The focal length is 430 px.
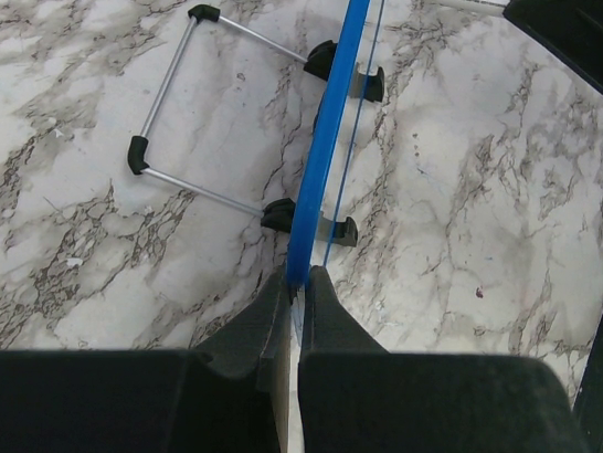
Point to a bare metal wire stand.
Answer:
(168, 82)

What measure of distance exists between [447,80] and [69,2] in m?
0.339

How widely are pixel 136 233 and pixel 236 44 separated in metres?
0.175

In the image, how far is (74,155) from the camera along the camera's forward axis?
28.6 centimetres

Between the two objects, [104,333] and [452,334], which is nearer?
[104,333]

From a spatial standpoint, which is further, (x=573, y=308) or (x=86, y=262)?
(x=573, y=308)

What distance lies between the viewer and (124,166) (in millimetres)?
296

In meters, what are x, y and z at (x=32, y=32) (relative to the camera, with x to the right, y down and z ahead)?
(-0.182, -0.131, 0.297)

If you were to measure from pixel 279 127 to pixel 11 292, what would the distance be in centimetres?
21.1

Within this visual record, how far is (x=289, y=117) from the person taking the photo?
0.353 meters

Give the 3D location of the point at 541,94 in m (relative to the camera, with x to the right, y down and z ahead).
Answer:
(0.280, -0.154, 0.486)

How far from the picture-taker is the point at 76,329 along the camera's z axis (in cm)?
26.2

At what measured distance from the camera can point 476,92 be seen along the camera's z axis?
445 millimetres

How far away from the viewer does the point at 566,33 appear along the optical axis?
23.8 cm

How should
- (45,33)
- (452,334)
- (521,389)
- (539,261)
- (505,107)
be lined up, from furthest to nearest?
(505,107)
(539,261)
(452,334)
(45,33)
(521,389)

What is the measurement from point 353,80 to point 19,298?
0.302 m

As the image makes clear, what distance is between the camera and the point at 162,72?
1.061 feet

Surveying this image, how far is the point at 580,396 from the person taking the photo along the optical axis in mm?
392
